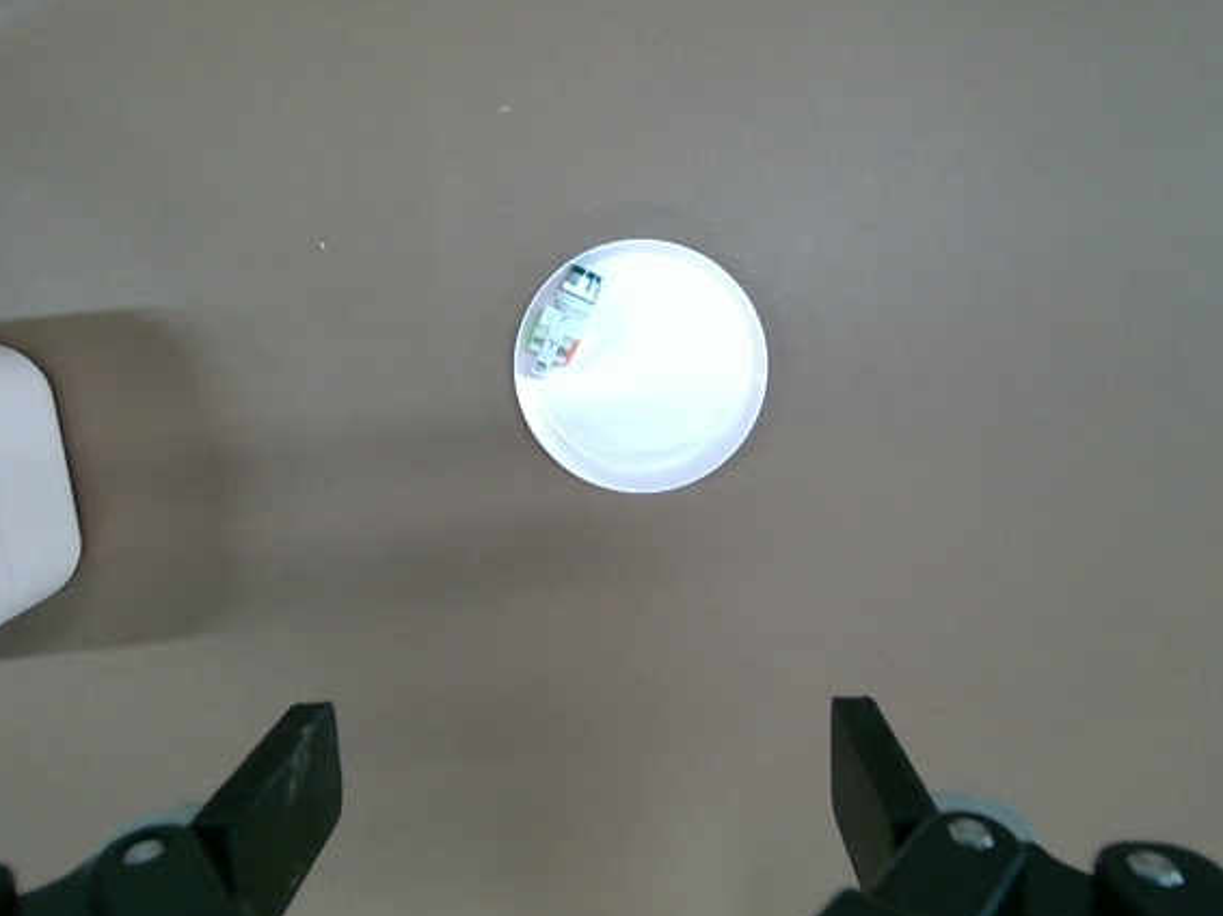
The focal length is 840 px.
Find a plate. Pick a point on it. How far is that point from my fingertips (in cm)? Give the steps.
Where the fingertips would meet: pixel (585, 716), depth ≈ 16.4 cm
Plate: pixel (657, 398), depth ≈ 62.3 cm
Ahead = object depth - fingertip depth = 62.3 - 16.4 = 45.9 cm
Right of the fingertips ≈ 2.4 cm
Down from the fingertips ≈ -7.0 cm
Total distance = √(ahead² + right² + down²) = √(45.9² + 2.4² + (-7.0)²) = 46.5 cm
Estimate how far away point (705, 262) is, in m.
0.60
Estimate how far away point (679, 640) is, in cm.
64.7
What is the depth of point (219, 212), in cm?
61.5
